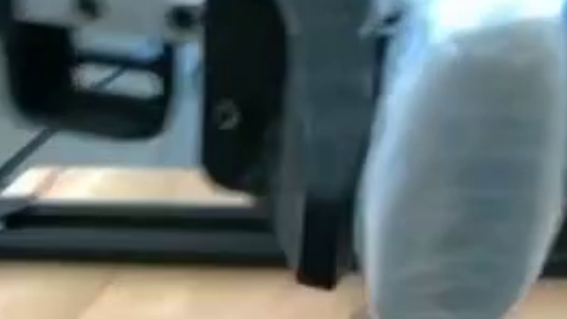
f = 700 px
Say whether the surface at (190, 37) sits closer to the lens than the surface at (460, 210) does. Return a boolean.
False
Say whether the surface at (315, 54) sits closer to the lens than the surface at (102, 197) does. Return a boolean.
True
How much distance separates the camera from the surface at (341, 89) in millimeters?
Around 88 mm
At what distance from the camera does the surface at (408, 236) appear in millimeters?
Around 72 mm
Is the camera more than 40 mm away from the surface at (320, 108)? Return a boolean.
True
